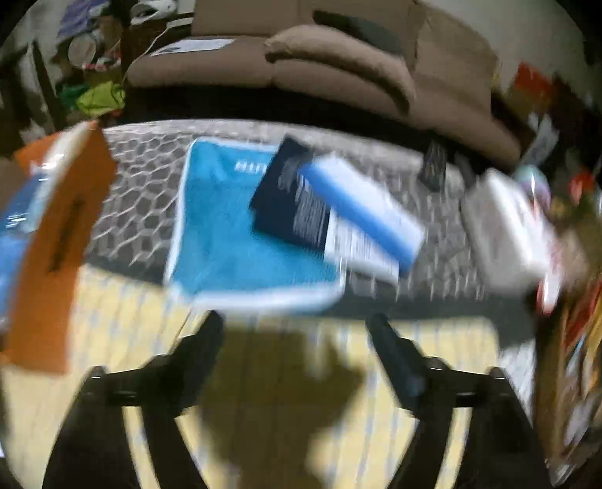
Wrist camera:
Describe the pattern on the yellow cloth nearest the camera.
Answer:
It has a checked pattern of pale bluish lines on a yellow background.
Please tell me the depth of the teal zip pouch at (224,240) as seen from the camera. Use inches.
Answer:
9.0
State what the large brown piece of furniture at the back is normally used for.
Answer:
It is a sofa, normally used for sitting or lounging on.
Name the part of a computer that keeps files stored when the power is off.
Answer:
The storage drive, such as an SSD or hard disk.
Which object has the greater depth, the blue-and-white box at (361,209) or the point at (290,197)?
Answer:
blue-and-white box
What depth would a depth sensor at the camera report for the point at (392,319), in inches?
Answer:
9.0
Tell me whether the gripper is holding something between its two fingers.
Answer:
No, it isn't holding anything.
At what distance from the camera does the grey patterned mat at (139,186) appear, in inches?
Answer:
10.4
